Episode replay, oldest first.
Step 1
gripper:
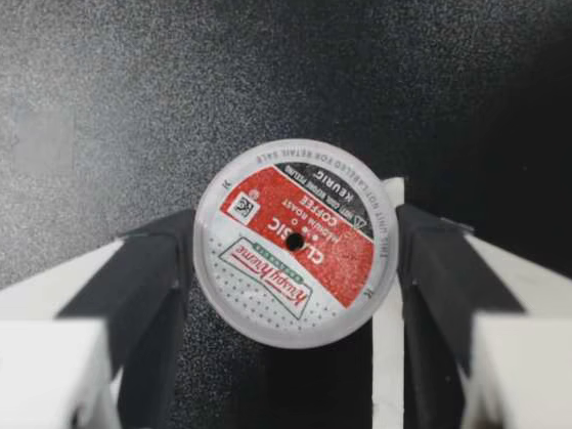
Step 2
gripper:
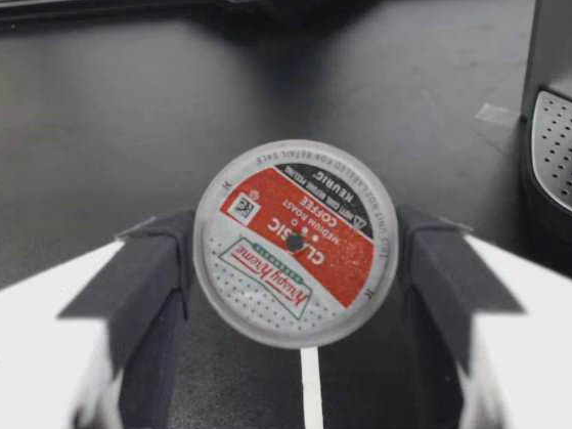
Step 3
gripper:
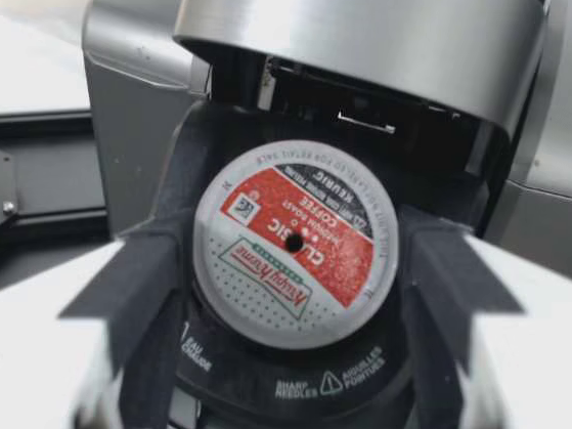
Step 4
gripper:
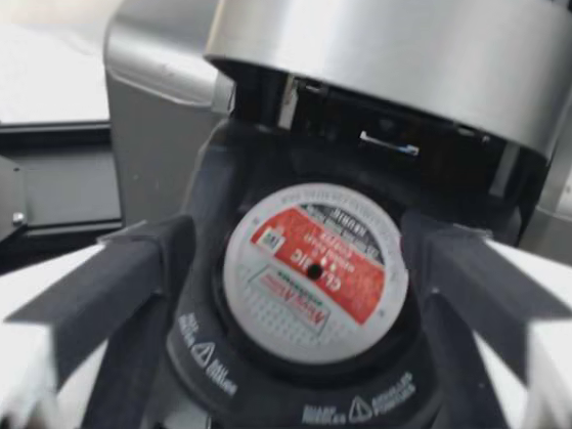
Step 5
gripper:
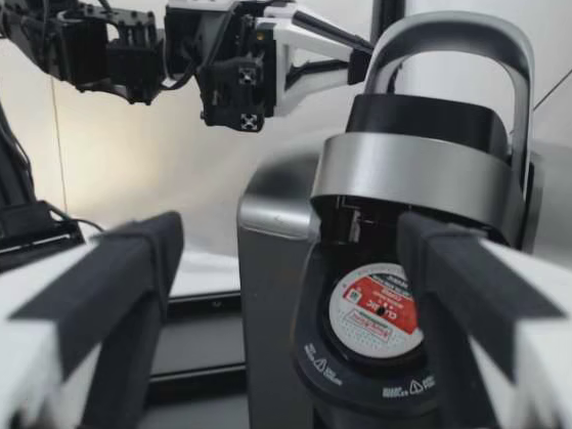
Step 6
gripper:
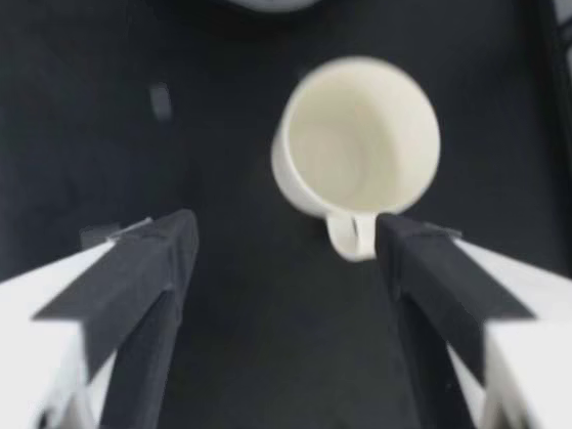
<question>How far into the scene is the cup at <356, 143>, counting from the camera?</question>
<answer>40.4 centimeters.</answer>
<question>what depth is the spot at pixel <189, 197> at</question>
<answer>38.6 centimeters.</answer>
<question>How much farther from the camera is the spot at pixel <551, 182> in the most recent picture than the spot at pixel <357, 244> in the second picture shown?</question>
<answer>31.4 centimeters.</answer>
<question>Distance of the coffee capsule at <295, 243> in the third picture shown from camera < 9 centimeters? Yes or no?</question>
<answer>No.</answer>
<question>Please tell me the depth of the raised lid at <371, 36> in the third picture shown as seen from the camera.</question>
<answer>14.8 centimeters.</answer>
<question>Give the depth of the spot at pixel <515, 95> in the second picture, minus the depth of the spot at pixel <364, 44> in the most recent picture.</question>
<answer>7.6 centimeters.</answer>
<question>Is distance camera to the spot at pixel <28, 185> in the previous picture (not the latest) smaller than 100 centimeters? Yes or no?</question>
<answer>Yes.</answer>
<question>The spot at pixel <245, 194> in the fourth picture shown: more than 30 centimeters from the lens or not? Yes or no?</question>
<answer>No.</answer>
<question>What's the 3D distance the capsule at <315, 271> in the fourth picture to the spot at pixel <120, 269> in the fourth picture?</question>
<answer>9.8 centimeters.</answer>
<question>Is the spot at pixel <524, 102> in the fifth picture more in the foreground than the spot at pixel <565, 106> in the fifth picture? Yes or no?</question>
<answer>Yes.</answer>
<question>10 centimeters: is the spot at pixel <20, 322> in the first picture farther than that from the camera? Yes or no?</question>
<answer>No.</answer>
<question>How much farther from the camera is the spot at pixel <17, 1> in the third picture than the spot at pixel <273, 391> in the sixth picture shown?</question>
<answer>46.5 centimeters.</answer>
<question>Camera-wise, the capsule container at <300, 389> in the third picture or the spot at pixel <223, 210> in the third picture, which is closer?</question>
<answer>The spot at pixel <223, 210> in the third picture.</answer>
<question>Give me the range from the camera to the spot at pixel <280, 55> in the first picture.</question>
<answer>19.7 centimeters.</answer>
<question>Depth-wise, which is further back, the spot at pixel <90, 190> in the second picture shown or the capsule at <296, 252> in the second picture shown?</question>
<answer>The spot at pixel <90, 190> in the second picture shown.</answer>
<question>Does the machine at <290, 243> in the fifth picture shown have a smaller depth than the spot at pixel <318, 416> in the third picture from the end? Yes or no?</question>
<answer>No.</answer>
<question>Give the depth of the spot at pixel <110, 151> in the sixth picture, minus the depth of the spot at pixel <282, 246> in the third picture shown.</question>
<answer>25.6 centimeters.</answer>
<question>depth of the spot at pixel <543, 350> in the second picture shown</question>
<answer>6.5 centimeters.</answer>
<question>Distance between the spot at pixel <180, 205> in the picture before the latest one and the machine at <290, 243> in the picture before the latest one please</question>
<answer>65.9 centimeters.</answer>
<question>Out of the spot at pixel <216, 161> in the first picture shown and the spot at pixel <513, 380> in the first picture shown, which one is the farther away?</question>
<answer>The spot at pixel <216, 161> in the first picture shown.</answer>
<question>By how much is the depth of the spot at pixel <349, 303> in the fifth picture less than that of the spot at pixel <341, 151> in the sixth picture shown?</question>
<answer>7.6 centimeters.</answer>
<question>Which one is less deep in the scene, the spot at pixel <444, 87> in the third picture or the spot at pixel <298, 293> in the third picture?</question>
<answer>The spot at pixel <298, 293> in the third picture.</answer>
